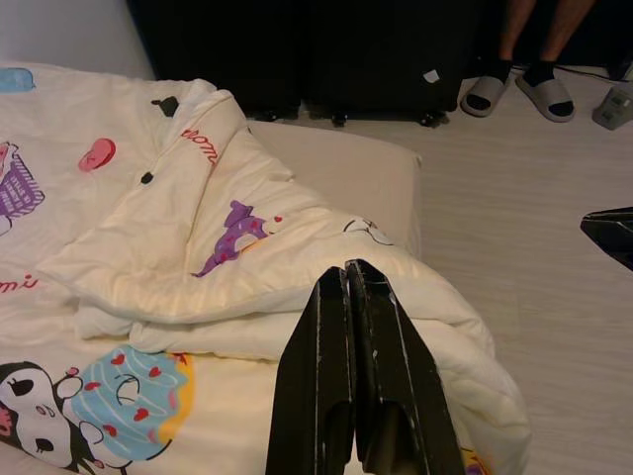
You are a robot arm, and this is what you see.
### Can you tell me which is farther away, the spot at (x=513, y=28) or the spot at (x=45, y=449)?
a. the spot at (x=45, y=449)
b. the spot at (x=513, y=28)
b

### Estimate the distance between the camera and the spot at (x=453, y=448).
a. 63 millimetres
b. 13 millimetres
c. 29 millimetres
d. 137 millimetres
a

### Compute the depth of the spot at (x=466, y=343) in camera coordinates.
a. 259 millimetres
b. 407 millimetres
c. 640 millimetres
b

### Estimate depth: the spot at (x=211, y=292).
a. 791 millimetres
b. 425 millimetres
b

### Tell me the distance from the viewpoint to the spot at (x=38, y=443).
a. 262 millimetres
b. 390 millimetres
b

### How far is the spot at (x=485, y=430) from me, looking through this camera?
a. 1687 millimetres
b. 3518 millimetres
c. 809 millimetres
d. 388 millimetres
d

